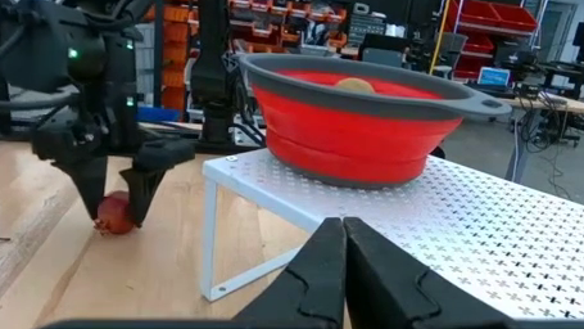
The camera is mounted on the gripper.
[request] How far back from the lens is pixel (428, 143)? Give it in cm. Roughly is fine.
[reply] 31cm.
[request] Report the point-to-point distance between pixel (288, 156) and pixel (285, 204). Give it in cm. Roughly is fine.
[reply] 5cm.
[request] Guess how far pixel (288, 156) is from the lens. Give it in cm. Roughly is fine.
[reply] 33cm.
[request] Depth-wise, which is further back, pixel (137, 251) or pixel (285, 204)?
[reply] Pixel (137, 251).
